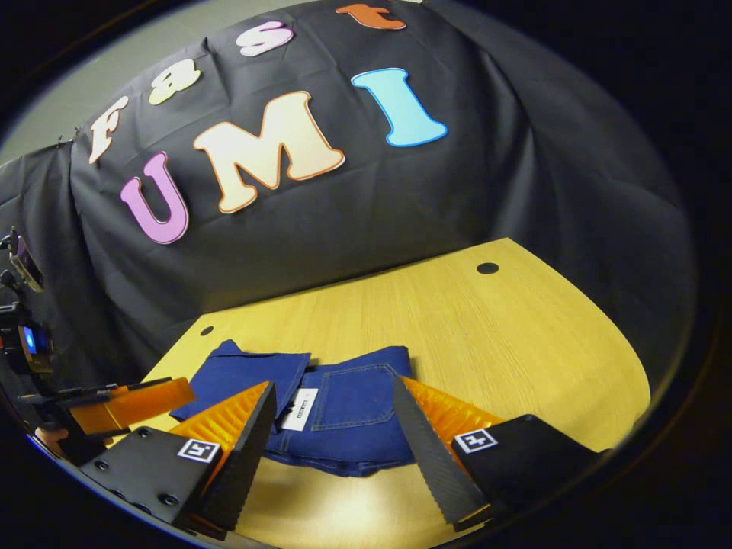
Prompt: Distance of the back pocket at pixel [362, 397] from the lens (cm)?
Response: 28

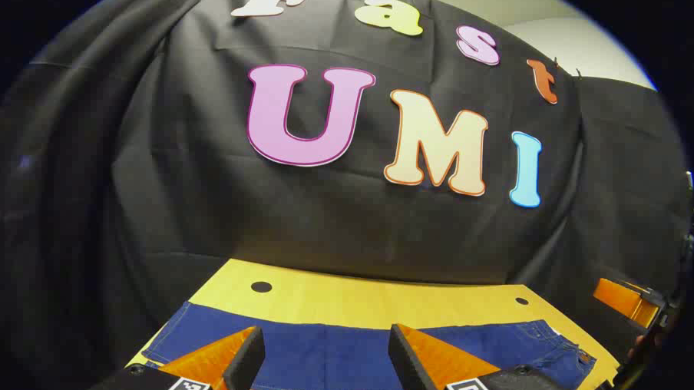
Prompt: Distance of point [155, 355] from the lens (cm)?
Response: 17

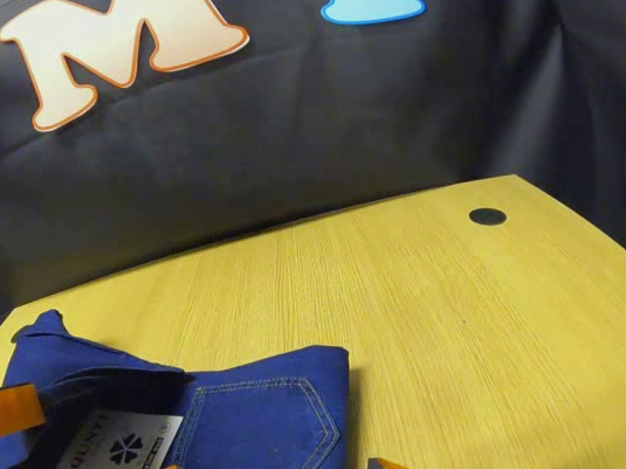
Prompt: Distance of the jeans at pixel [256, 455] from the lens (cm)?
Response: 21

